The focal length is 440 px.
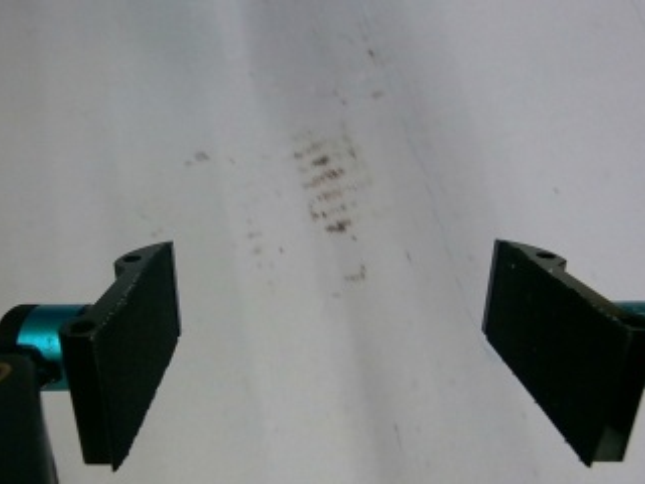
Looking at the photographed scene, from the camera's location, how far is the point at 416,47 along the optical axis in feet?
1.015

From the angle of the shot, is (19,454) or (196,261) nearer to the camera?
(19,454)

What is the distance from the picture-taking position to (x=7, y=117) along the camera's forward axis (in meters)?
0.290

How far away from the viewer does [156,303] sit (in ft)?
0.287

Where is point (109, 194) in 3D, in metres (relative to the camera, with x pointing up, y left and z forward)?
(0.032, 0.143, 0.282)

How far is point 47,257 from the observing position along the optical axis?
0.274 meters

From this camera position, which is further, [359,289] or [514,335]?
[359,289]

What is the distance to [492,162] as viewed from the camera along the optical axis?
0.969ft

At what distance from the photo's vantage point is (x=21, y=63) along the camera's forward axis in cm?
29.8

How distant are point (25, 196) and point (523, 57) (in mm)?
353

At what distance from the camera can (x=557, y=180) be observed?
0.295 meters

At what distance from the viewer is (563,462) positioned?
26.4cm

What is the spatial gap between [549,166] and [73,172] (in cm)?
31.6

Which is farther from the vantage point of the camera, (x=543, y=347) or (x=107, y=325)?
(x=543, y=347)

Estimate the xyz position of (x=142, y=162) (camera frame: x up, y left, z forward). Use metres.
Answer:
(0.054, 0.122, 0.287)

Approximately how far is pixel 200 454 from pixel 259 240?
5.28 inches

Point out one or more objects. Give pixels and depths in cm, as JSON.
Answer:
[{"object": "dark smudges", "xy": [327, 182], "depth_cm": 28.9}]
